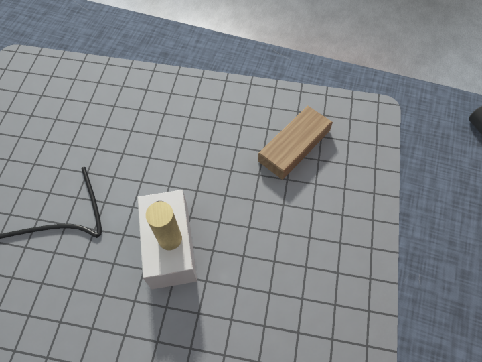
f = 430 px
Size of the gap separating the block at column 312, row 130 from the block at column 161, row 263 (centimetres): 7.9 centimetres
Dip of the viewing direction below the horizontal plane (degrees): 62 deg
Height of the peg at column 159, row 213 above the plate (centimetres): 4.8 centimetres
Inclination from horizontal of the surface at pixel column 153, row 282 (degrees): 90 deg
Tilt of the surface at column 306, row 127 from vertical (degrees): 90 deg
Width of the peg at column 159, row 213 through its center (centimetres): 1.9 centimetres
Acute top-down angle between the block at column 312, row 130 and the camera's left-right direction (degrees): 48 deg
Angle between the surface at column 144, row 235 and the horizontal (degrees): 0 deg
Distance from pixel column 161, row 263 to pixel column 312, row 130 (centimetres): 18.7 centimetres
